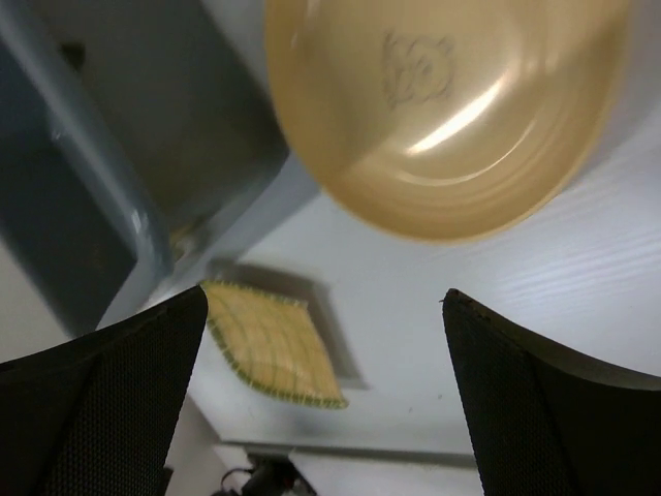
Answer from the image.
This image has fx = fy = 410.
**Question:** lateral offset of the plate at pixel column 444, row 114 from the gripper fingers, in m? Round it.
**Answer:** Right 0.06 meters

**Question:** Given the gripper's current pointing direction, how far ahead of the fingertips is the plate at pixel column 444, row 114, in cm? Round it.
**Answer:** Approx. 12 centimeters

